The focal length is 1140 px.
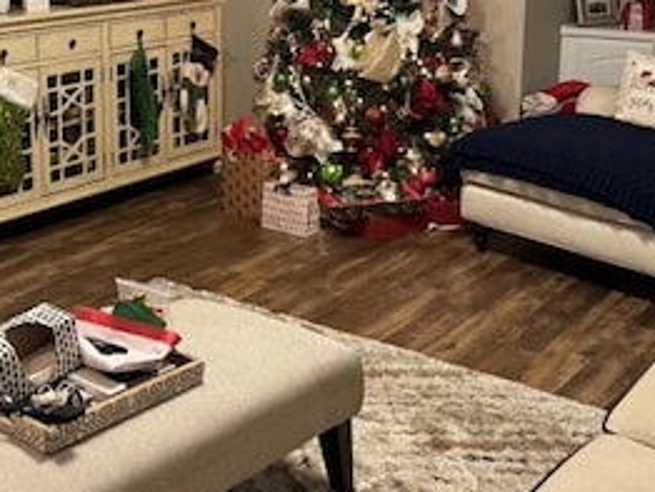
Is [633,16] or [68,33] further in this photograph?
[633,16]

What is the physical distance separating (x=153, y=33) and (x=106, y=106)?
0.45 meters

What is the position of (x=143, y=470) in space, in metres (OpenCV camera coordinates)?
(-0.37, 0.44, 2.30)

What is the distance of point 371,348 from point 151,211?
1850 mm

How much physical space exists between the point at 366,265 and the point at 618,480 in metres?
2.59

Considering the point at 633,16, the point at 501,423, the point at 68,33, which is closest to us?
the point at 501,423

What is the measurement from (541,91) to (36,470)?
4.05 metres

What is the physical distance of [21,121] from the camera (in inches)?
184

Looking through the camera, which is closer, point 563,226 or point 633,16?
point 563,226

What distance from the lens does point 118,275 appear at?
4.54 m

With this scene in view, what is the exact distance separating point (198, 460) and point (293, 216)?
2707 millimetres

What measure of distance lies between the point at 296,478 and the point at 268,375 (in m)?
0.51

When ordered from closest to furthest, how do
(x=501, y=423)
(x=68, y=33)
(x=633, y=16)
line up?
(x=501, y=423) < (x=68, y=33) < (x=633, y=16)

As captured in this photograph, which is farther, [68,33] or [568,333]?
[68,33]

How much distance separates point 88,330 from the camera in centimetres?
260

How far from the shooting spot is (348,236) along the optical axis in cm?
508

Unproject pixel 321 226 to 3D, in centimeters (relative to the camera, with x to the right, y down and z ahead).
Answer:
(-3, -9, 516)

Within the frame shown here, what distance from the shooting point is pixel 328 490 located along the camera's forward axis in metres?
3.04

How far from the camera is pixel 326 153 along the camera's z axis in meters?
5.12

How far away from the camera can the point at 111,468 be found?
7.40 ft

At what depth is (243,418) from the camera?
2.54 m

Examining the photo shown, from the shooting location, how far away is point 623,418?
96.7 inches

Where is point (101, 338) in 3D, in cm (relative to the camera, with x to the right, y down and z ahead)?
(-51, 21, 257)
